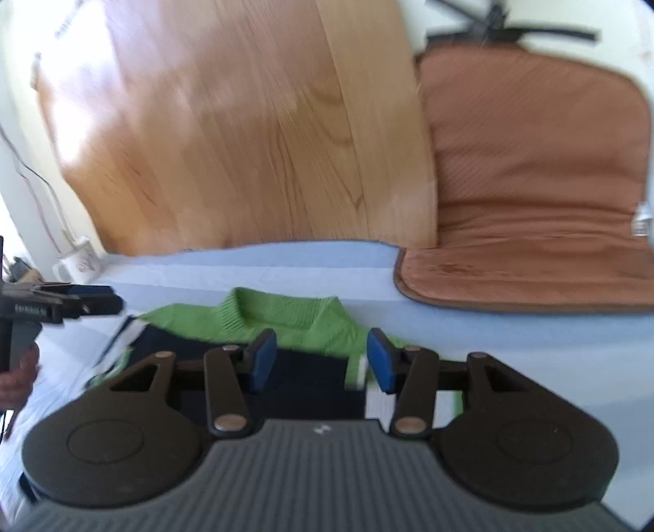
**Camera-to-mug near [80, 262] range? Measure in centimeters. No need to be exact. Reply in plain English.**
Roughly 51 centimetres.

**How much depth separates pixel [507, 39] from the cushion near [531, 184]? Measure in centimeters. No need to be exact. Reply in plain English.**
It's 8 centimetres farther away.

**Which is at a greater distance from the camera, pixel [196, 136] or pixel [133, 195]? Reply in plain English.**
Pixel [133, 195] is more distant.

